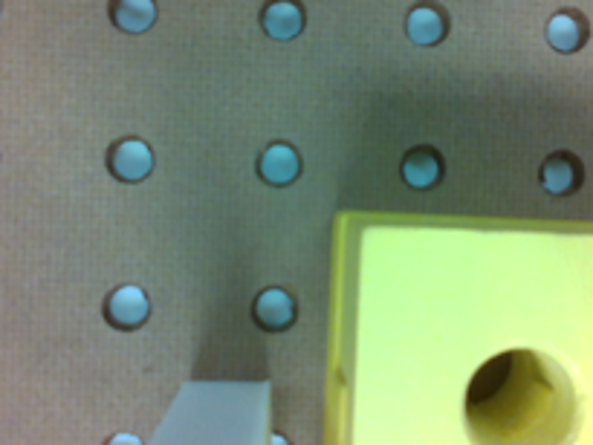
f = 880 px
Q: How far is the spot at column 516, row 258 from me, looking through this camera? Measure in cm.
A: 12.6 centimeters
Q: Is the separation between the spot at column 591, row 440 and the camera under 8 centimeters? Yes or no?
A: no
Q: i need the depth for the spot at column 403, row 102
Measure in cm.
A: 15.4 centimeters
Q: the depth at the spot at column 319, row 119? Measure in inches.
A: 6.0 inches
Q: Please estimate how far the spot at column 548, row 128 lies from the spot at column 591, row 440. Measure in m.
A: 0.055 meters
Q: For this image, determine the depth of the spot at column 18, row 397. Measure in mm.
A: 153 millimeters
